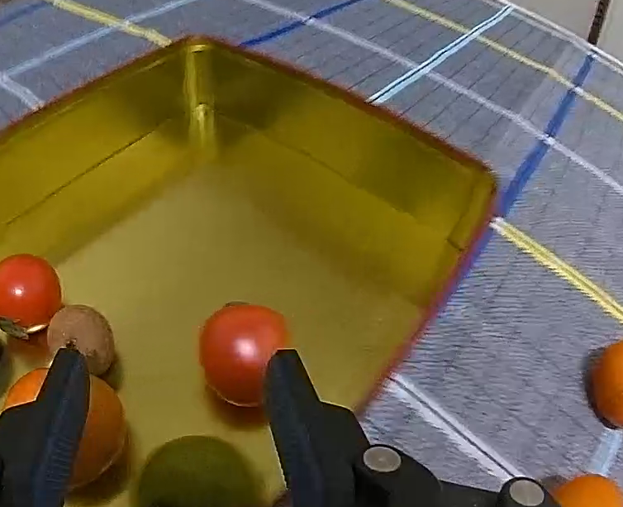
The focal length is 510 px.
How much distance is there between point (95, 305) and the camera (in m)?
0.19

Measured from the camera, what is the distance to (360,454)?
83mm

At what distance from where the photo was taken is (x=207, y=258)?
0.21 meters

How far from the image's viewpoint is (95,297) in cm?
19.3

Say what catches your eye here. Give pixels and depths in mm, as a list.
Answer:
- gold tin (344,165): 251 mm

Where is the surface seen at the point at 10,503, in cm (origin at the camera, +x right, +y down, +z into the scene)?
(-4.2, 3.8, 5.9)

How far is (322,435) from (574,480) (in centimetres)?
12.2

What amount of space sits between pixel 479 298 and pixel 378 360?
0.06m

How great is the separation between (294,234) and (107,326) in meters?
0.09

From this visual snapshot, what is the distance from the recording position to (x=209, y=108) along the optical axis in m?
0.28

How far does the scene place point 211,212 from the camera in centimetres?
23.1

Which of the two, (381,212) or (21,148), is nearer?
(21,148)

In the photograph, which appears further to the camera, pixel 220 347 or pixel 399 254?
pixel 399 254

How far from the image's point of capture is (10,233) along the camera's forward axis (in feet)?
0.67

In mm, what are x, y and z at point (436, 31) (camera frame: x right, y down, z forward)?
(117, -185, 402)

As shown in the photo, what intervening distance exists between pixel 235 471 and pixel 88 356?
0.06m

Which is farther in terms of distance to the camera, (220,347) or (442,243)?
(442,243)

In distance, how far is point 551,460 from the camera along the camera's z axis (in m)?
0.17
